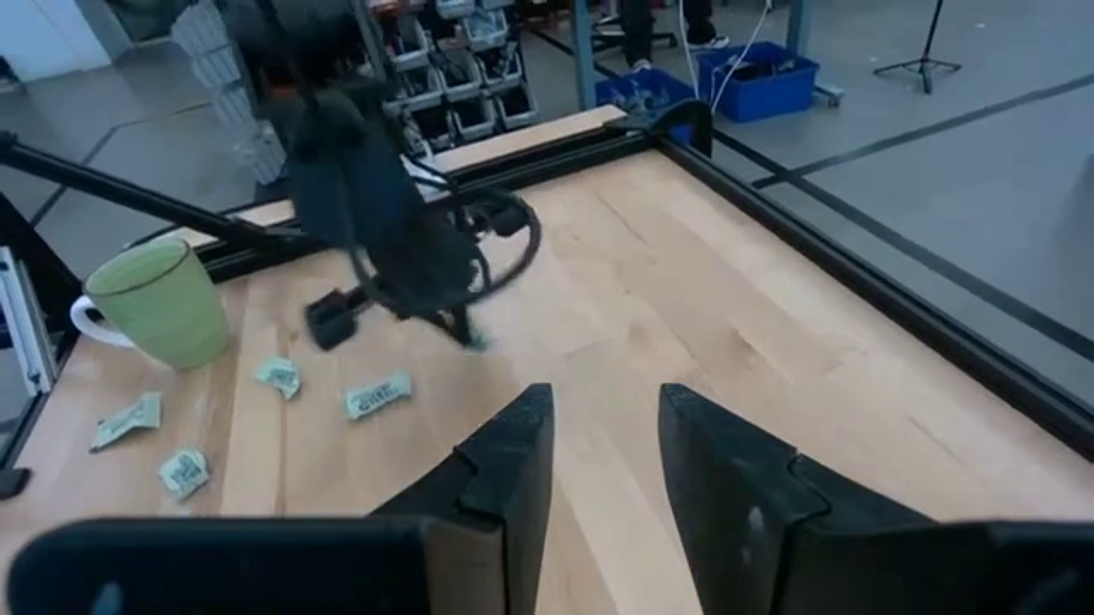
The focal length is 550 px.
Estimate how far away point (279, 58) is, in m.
0.307
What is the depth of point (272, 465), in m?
0.424
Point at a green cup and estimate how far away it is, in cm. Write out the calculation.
Location: (149, 289)
Opposite edges: (116, 256), (179, 367)
Size in pixels = sqrt((179 - 116)^2 + (367 - 256)^2) = 128 px
True size: about 11.3 cm
Distance = focal length * true size / size in pixels = 550 * 11.3 / 128 = 48.6 cm
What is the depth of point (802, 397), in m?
0.400
